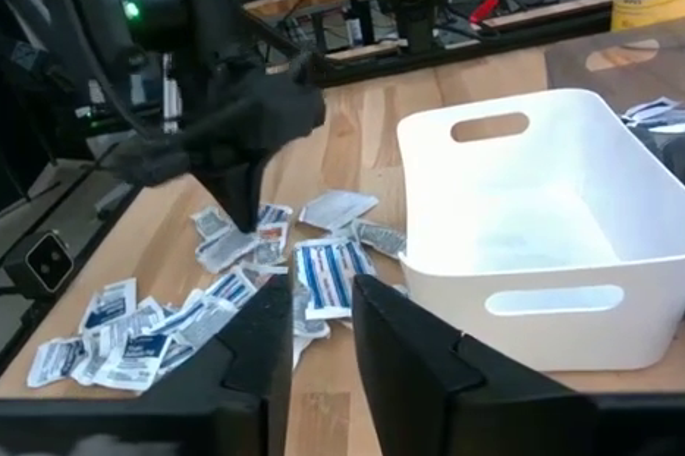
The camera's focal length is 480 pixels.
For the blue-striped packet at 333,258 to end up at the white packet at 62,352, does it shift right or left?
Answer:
left
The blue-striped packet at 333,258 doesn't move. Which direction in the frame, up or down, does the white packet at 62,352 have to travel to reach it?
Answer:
up
